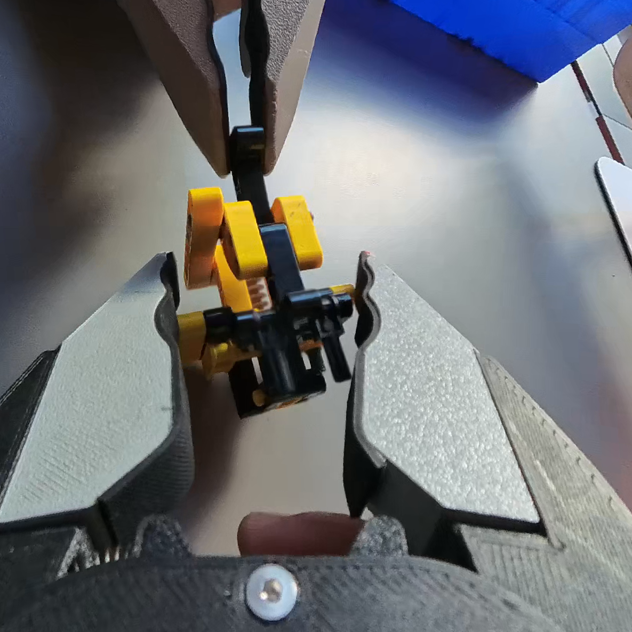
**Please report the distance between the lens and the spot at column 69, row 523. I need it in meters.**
0.059

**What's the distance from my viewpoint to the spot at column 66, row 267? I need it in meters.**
0.143

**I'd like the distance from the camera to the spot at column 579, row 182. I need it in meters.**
0.388

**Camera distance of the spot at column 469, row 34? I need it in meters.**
0.369

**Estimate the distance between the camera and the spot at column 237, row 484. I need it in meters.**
0.150

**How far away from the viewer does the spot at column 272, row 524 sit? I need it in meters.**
0.147

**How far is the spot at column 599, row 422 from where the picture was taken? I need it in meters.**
0.274

